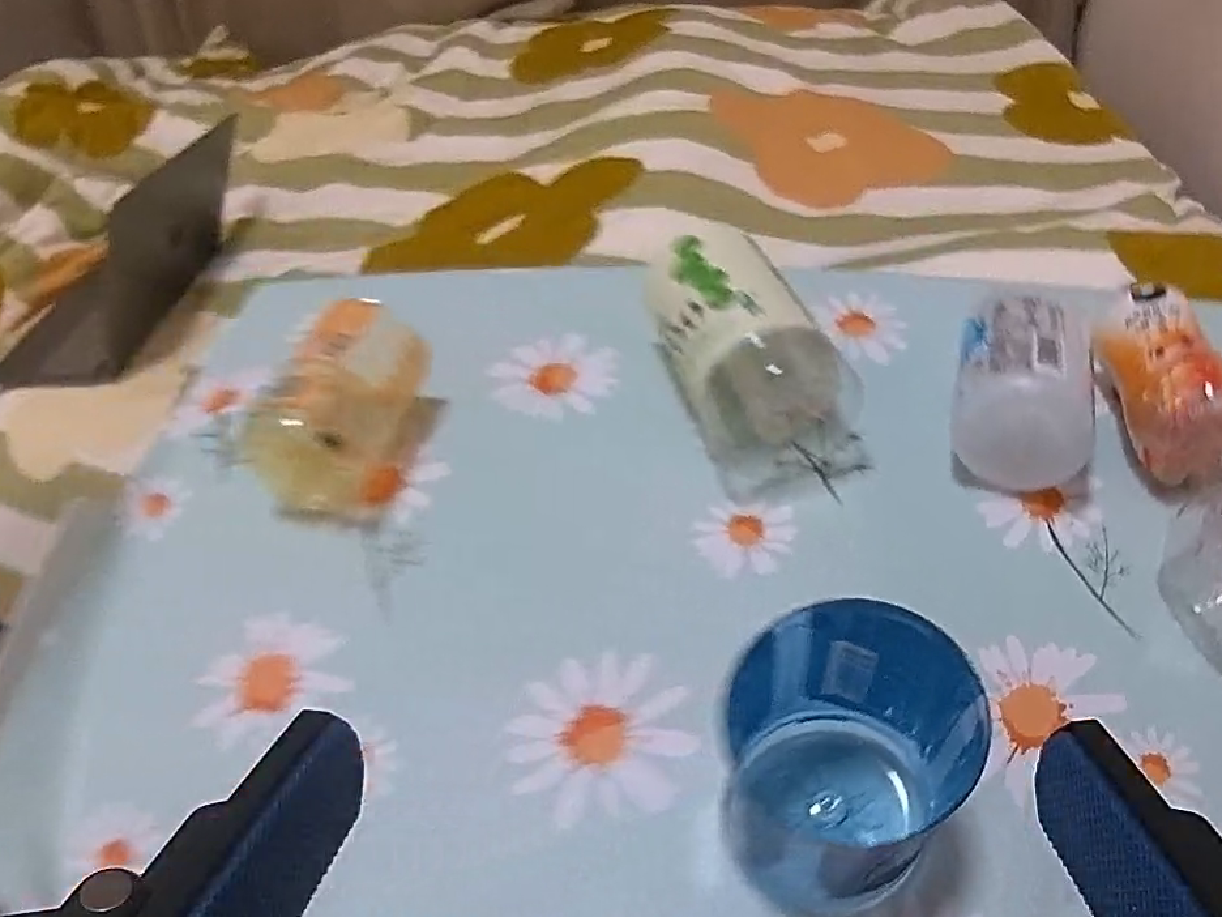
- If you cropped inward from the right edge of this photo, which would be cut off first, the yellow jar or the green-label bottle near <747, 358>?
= the green-label bottle
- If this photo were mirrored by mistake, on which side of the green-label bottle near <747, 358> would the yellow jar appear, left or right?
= right
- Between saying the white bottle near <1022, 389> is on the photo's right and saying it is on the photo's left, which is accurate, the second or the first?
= the first
